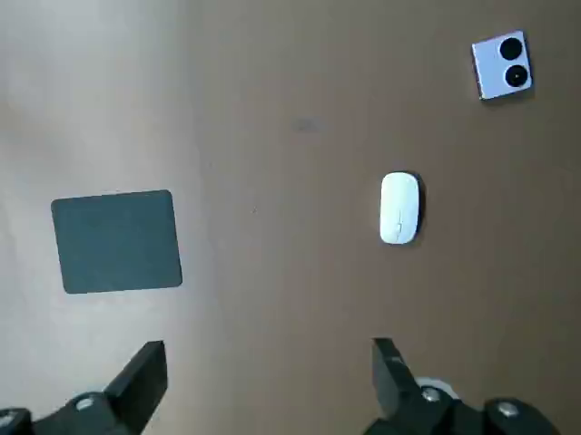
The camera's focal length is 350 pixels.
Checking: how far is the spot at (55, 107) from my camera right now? 56.8 cm
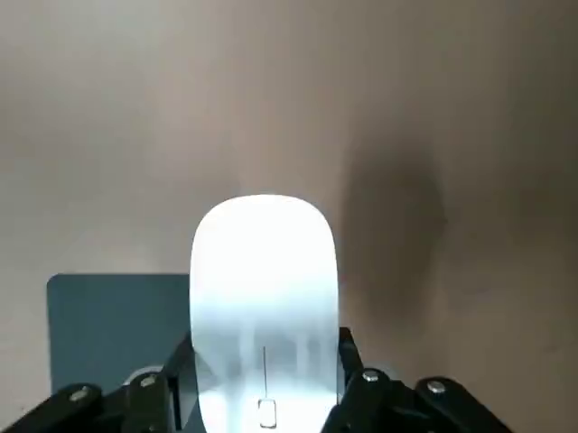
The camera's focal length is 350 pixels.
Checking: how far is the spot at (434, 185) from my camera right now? 22.0 cm
